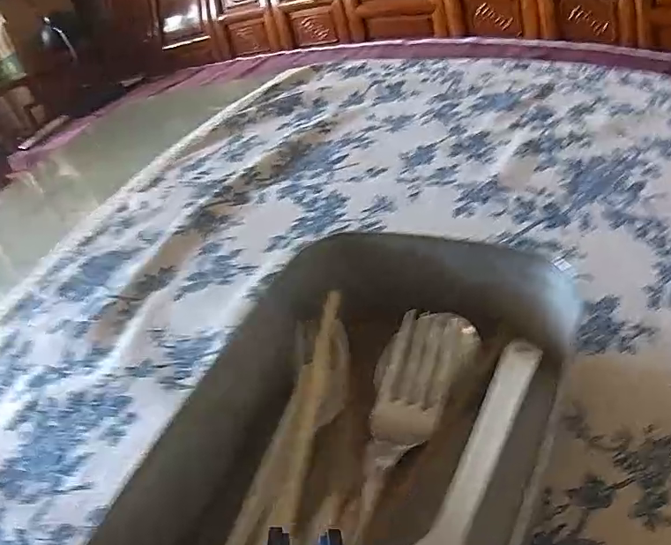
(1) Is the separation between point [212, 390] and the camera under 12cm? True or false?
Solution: False
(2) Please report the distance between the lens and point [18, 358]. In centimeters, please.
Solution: 33.3cm
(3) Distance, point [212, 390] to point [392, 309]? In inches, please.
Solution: 3.7in
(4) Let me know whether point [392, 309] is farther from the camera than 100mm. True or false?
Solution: True
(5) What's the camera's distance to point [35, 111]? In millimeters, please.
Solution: 1542mm
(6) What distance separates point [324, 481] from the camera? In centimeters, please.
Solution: 19.8cm
